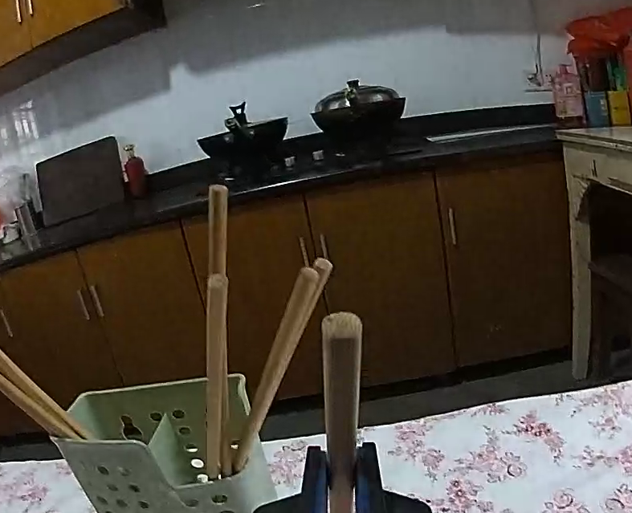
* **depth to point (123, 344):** 1.59 metres
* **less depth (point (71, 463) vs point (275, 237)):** Point (71, 463)
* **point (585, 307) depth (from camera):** 1.38 metres
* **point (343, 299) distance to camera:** 1.52 metres
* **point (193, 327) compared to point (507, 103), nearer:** Point (193, 327)
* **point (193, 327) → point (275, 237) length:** 0.41 metres
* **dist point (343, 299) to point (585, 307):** 0.76 metres
